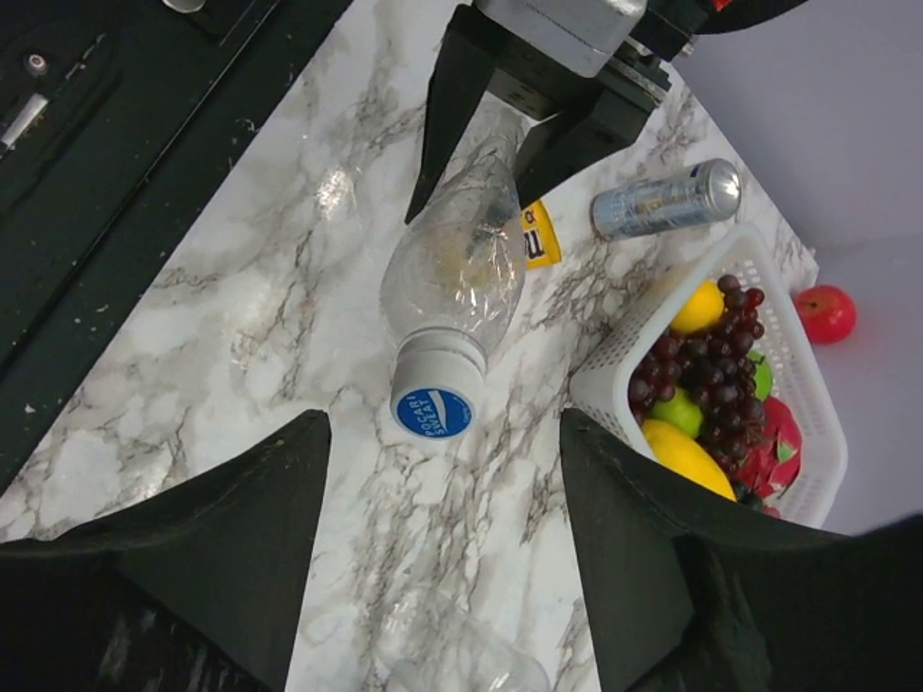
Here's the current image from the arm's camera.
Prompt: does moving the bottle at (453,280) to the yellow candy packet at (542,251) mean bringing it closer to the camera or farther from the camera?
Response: Farther.

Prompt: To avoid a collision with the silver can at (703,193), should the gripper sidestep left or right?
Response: Left.

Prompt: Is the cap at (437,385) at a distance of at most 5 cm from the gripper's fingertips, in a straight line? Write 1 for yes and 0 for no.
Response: 1

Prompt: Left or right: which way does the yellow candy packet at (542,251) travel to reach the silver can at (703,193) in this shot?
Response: Right.

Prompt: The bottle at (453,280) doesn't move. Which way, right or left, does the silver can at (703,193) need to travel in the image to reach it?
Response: Left.

